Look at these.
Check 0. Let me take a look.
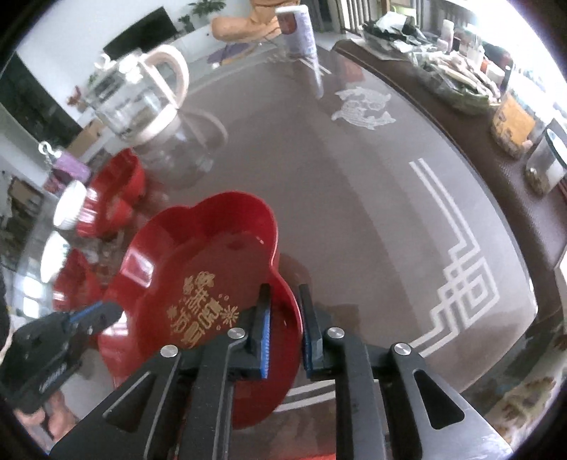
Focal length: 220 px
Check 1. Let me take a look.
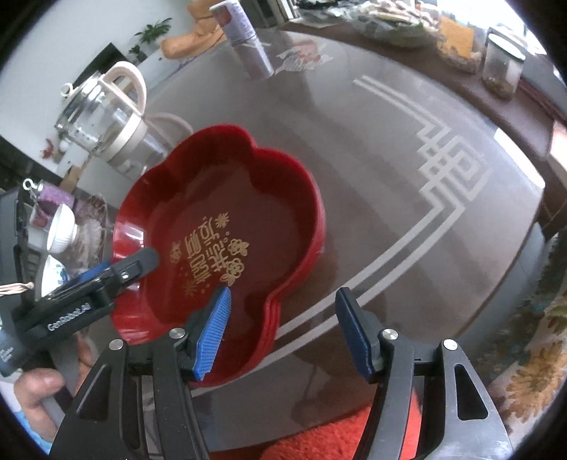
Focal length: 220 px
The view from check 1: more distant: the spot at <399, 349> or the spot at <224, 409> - the spot at <224, 409>
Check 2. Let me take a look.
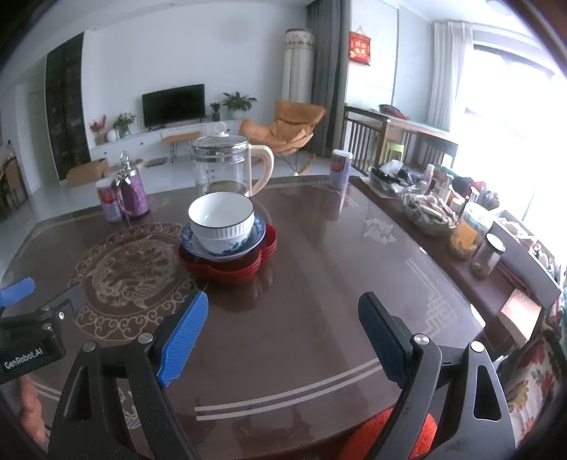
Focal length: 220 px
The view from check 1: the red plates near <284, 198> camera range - 6 inches
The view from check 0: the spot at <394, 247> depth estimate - 7 inches
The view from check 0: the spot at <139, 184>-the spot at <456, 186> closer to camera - the spot at <456, 186>
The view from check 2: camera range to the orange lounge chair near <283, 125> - 81 inches
